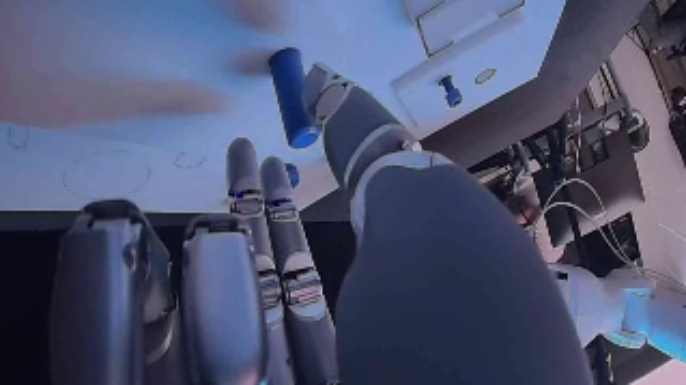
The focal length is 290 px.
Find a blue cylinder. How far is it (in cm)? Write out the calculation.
Location: (284, 63)
Endpoints: (282, 51), (306, 147)
Apparent size = sqrt((306 - 282)**2 + (147 - 51)**2) = 99 px
Real size ~ 4.4 cm
Depth = focal length * real size / apparent size = 290 * 4.4 / 99 = 12.9 cm
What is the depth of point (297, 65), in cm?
13.3
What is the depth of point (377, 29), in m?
0.15
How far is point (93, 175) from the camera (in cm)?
15.0
